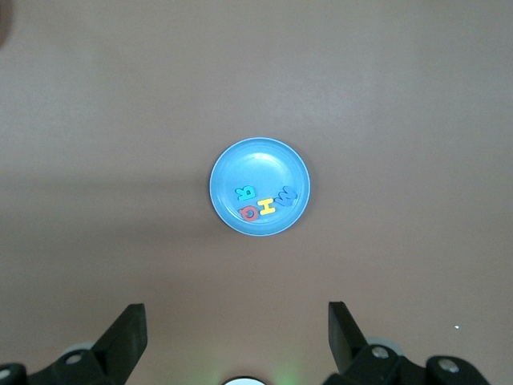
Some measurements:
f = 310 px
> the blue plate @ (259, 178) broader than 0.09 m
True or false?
true
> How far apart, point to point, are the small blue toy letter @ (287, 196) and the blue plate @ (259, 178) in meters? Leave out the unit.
0.067
